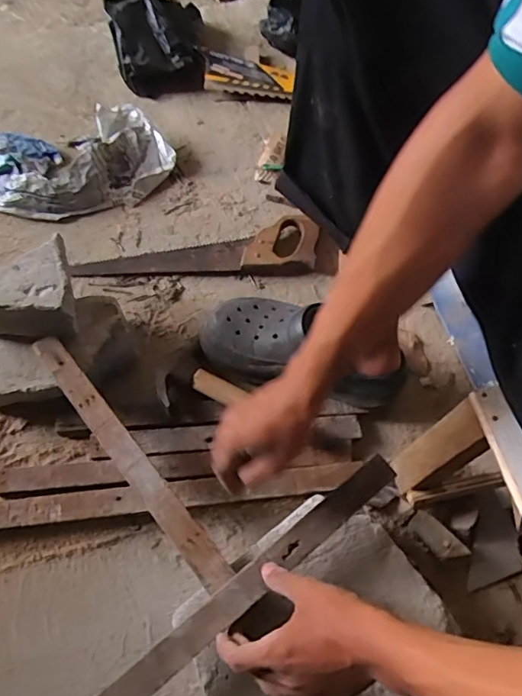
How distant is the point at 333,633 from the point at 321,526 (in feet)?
0.373

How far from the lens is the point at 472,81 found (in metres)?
0.308

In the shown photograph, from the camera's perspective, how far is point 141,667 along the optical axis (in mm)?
477

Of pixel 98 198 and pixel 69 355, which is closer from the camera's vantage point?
pixel 69 355

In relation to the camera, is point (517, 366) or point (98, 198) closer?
point (517, 366)

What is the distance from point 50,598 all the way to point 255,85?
0.869 m

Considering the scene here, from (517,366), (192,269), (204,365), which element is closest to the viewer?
(517,366)

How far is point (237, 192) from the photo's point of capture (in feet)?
2.818

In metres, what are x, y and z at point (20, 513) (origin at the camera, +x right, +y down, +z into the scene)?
(-0.283, 0.194, 0.618)

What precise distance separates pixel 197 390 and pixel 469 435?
334 millimetres

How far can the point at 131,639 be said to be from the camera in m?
0.586

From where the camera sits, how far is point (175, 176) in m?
0.858

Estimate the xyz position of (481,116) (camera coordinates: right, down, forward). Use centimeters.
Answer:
(13.1, -13.8, 29.9)

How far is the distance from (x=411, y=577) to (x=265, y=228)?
53.0 centimetres

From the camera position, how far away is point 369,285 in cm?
38.0

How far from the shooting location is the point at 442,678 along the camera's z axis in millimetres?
331

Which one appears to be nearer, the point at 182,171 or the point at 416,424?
the point at 416,424

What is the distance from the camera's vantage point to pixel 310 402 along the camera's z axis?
45.1 cm

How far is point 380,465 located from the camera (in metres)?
0.552

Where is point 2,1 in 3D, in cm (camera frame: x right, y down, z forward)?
(-57.6, -77.1, 110.7)

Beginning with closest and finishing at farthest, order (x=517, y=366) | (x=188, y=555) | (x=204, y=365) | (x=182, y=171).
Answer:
(x=517, y=366), (x=188, y=555), (x=204, y=365), (x=182, y=171)

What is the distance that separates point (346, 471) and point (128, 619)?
300mm

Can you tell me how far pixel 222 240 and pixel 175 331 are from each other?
0.168m
